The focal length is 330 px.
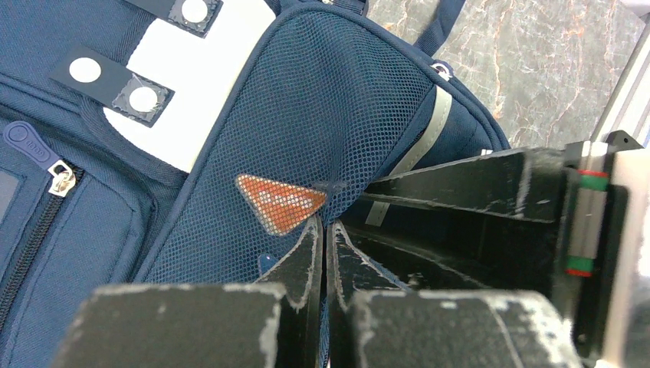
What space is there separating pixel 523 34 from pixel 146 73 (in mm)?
402

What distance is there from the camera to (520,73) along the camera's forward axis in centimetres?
37.6

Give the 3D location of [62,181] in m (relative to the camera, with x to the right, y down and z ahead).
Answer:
(-0.135, -0.002, 0.165)

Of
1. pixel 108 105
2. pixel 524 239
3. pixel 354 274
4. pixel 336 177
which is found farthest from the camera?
pixel 108 105

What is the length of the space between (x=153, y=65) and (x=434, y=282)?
0.18m

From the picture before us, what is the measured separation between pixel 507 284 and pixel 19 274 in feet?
0.71

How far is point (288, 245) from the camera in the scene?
18.5 cm

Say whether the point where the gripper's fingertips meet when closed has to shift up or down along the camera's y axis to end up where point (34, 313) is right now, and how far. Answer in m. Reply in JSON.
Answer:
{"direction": "down", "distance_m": 0.043}

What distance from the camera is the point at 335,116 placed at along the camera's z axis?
0.17 metres

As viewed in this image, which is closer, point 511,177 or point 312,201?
point 511,177

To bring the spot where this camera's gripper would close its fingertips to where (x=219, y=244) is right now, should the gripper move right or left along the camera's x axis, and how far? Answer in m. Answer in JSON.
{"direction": "left", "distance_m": 0.058}

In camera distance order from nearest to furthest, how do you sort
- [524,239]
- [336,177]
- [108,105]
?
[524,239] → [336,177] → [108,105]

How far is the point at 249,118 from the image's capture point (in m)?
0.18

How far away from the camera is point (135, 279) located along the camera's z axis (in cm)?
16.7

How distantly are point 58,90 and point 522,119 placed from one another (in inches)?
16.13

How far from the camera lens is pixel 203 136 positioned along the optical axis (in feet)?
0.60

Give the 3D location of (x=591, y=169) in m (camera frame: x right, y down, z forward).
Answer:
(0.079, -0.005, 0.099)

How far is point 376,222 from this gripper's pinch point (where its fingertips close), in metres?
0.06

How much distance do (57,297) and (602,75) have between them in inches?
22.13

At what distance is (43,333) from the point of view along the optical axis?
158mm

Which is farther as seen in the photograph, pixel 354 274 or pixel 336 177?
pixel 336 177

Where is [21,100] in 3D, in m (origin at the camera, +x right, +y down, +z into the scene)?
(-0.161, -0.044, 0.171)

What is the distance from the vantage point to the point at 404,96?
0.16 m

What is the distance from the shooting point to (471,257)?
0.479 feet

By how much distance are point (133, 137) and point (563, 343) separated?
7.77 inches

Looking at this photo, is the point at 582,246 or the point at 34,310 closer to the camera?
the point at 582,246

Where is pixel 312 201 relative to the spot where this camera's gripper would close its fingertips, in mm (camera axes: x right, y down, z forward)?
(-8, -10, 30)
